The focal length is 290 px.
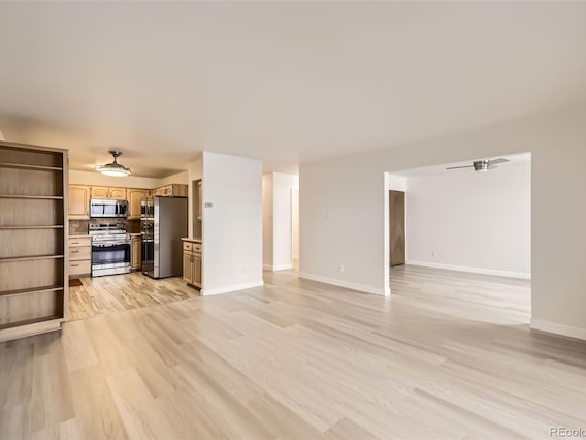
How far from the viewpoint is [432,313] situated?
3967 millimetres

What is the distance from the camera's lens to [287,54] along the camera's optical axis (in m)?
2.03

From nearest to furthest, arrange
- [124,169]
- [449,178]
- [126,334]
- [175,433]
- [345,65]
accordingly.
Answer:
1. [175,433]
2. [345,65]
3. [126,334]
4. [124,169]
5. [449,178]

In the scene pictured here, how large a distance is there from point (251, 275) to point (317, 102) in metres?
3.58

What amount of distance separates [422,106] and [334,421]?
9.66 ft

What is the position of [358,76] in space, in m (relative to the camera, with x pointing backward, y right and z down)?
(-2.38, 0.53, -1.17)

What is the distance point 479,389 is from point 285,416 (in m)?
1.47

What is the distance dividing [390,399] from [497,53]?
256cm

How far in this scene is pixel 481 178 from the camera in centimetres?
697

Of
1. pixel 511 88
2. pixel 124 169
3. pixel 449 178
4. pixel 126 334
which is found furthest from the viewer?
pixel 449 178

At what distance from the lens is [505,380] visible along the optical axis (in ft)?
7.59

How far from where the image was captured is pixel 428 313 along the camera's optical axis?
3.97 m

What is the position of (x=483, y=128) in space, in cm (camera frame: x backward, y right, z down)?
(-372, 241, -116)

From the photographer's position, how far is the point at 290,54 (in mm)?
2033

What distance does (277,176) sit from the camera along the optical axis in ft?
23.9

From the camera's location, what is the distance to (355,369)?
2476mm

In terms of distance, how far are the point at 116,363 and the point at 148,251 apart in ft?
14.2

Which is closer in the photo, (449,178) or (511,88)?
(511,88)

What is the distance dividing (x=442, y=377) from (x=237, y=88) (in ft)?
9.77

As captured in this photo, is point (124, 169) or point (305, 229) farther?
point (305, 229)

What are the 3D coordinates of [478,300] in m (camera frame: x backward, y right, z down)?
(-4.64, 2.92, 1.27)

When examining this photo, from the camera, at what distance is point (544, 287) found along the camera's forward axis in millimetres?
3324
